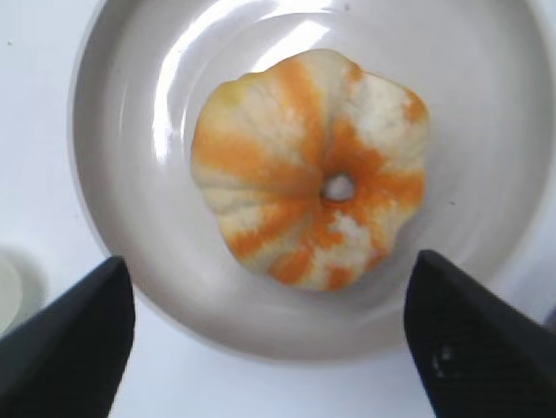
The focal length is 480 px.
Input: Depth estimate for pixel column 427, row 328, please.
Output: Around 10.9cm
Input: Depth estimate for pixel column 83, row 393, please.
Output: Around 9.4cm
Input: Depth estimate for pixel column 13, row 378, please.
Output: Around 7.2cm
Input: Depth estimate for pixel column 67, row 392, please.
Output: Around 8.7cm
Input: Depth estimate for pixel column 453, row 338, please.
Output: Around 9.6cm
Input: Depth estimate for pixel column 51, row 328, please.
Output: Around 8.7cm
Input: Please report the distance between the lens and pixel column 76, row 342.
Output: Around 9.0cm
